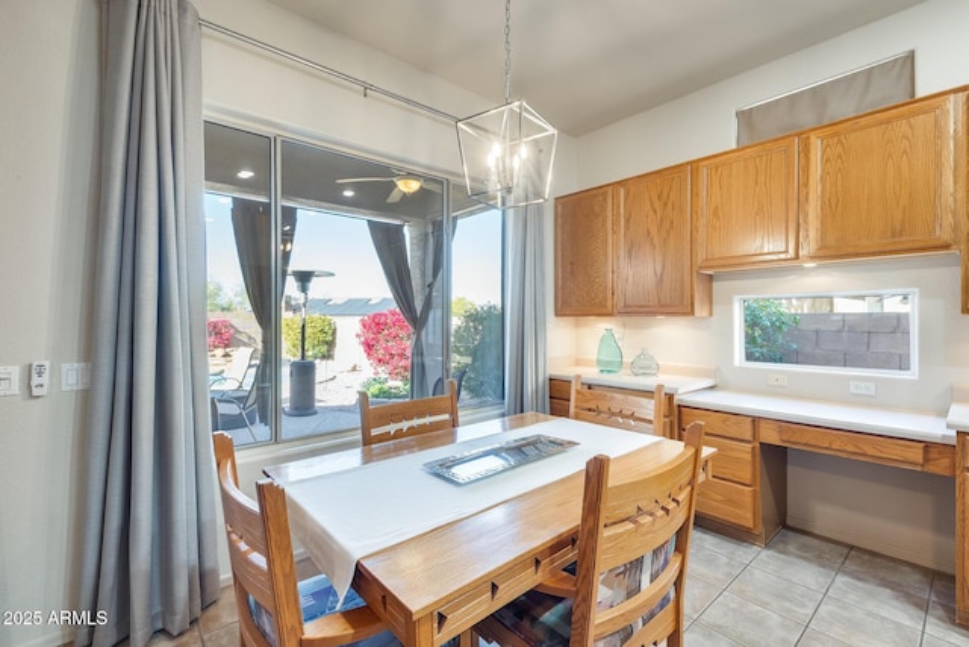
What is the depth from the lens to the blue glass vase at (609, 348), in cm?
361.1
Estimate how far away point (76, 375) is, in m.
1.841
